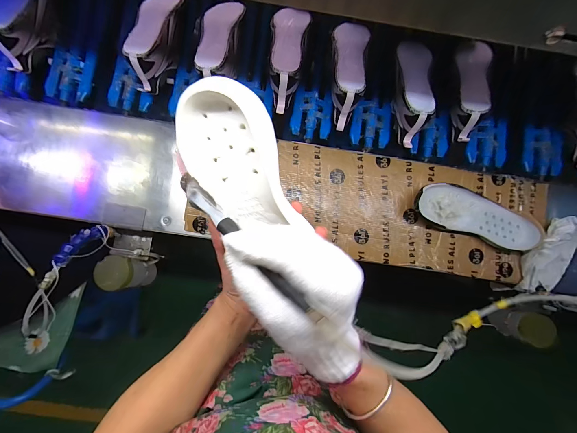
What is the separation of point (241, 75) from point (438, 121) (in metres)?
0.471

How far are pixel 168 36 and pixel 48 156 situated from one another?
356 mm

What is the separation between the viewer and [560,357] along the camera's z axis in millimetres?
617

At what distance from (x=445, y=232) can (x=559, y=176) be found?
30.7 cm

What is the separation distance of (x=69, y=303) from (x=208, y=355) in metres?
0.703

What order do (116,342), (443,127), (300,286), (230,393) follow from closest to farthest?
(300,286)
(230,393)
(443,127)
(116,342)

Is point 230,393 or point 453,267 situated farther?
point 453,267

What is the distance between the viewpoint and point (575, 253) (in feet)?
2.006

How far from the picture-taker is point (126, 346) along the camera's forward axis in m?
1.172

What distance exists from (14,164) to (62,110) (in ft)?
0.484

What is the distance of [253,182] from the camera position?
0.267 m

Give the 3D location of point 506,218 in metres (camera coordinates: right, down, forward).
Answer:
(0.460, 0.004, 0.594)

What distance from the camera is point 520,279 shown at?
23.66 inches

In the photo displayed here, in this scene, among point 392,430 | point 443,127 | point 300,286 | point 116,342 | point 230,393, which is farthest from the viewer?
point 116,342

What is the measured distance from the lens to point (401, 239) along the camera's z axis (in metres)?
0.615

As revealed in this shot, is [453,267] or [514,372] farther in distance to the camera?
[514,372]

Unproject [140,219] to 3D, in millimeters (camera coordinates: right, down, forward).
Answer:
(-308, 6, 585)

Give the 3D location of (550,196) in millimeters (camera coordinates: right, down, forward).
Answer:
(586, -45, 630)

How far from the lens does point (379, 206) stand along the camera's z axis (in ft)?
2.014

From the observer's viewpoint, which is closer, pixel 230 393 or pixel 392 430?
pixel 392 430

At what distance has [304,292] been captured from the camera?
0.634 ft

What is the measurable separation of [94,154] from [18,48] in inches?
9.03

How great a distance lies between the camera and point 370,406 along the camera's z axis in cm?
25.6
